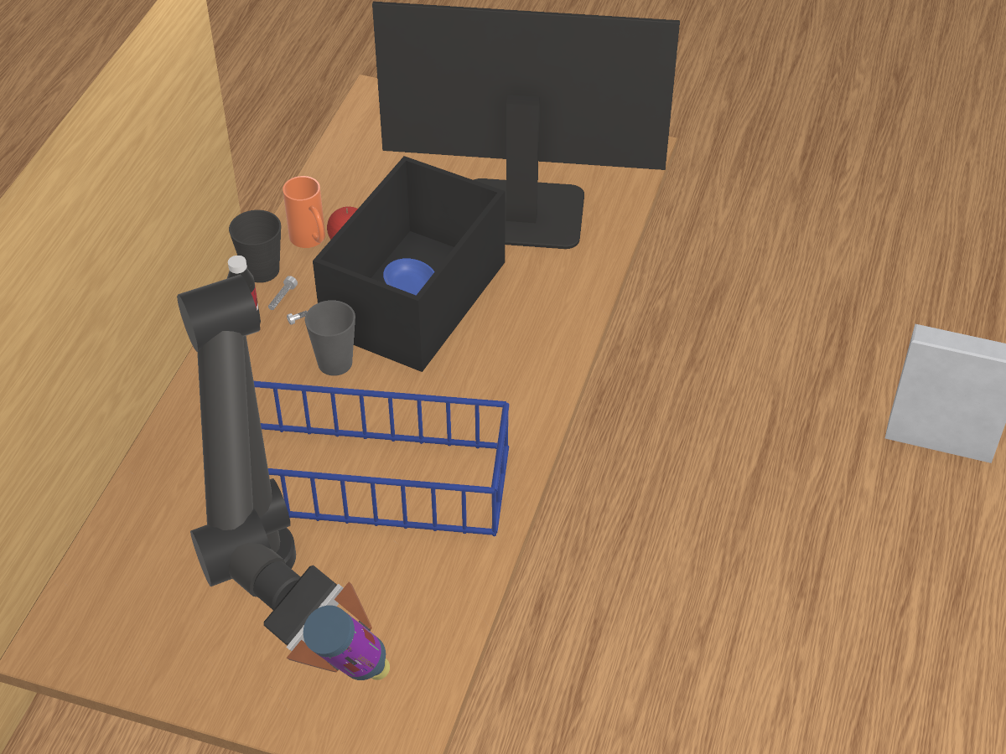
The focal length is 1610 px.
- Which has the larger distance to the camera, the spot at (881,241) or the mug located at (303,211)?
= spot at (881,241)
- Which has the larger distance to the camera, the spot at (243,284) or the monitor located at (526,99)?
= monitor located at (526,99)
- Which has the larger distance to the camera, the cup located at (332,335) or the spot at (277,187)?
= spot at (277,187)
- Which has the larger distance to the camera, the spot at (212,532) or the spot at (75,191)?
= spot at (75,191)
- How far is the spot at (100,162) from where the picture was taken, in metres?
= 2.98
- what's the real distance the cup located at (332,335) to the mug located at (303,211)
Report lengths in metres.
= 0.33
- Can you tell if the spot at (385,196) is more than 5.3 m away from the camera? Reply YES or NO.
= NO
